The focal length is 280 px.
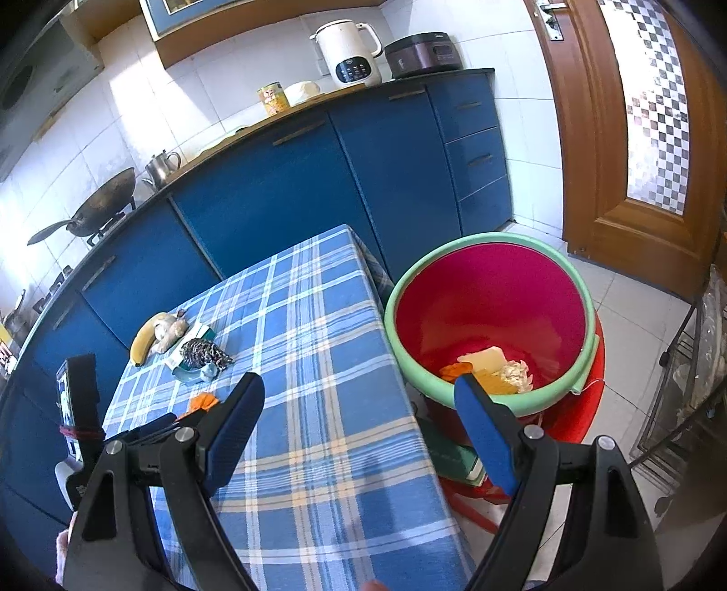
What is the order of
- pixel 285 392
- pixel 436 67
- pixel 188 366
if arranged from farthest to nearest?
1. pixel 436 67
2. pixel 188 366
3. pixel 285 392

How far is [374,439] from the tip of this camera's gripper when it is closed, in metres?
0.095

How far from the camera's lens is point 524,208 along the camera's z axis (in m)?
1.149

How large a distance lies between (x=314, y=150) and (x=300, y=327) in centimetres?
55.5

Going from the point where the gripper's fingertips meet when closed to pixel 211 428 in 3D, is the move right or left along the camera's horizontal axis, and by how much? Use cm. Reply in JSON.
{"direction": "left", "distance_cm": 4.9}

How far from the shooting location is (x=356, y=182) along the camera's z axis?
769 mm

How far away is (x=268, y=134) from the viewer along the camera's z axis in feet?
1.925

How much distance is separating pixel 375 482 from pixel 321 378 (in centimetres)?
11.6

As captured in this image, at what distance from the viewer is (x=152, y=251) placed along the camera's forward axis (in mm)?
558

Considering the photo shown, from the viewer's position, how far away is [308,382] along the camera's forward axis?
0.259 m

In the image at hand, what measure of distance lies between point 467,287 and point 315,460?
1.041 ft

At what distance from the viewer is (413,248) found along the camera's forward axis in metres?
0.986

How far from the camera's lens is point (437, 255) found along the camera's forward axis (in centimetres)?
36.6

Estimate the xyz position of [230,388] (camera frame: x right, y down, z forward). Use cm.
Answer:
(-15.2, 10.1, 28.8)

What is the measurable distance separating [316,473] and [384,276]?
0.457 m

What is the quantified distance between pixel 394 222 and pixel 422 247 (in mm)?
174

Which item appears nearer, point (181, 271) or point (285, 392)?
point (285, 392)

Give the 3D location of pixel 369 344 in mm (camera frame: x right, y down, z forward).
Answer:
(7, 42, 270)

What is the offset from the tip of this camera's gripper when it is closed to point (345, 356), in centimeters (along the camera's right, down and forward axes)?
(-1.7, 1.8, 14.0)

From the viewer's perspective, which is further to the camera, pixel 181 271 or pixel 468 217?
pixel 468 217

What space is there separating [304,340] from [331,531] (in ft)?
0.665

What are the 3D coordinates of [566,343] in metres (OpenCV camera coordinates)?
(0.271, 0.057, 0.294)

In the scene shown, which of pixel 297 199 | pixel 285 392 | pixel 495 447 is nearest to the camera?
pixel 495 447

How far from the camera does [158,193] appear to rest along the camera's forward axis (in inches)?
19.62

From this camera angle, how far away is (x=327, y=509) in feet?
0.523

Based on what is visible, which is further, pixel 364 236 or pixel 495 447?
pixel 364 236

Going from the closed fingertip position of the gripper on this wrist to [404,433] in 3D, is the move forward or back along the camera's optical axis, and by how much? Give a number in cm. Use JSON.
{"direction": "forward", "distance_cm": 6.1}
